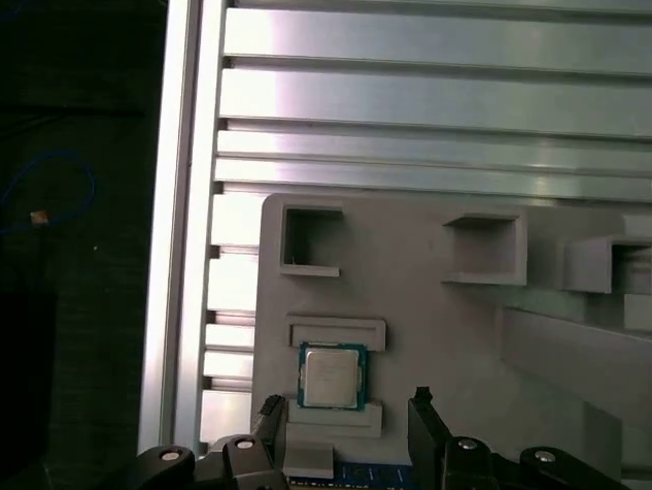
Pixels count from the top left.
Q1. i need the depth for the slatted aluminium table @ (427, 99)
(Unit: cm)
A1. 25.6

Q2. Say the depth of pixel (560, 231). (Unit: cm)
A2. 24.5

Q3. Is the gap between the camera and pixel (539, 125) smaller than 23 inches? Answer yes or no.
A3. Yes

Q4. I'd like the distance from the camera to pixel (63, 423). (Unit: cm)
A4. 109.6

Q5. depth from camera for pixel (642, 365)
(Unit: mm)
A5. 127

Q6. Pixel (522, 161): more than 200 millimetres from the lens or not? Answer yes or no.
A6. Yes

